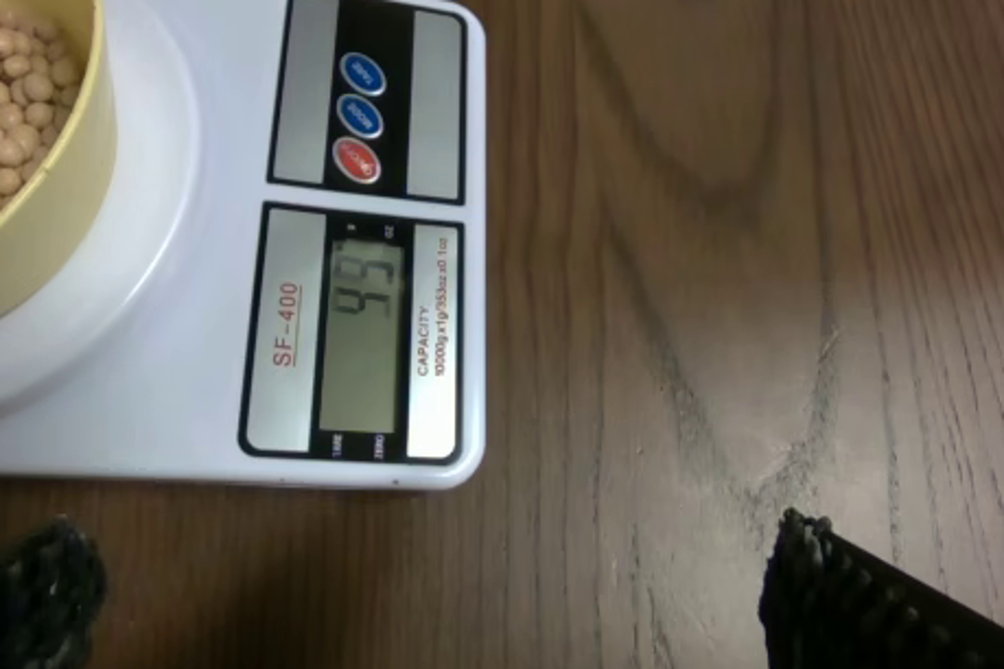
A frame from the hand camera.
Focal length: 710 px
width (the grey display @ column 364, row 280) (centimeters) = 1.9
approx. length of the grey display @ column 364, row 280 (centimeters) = 5.2
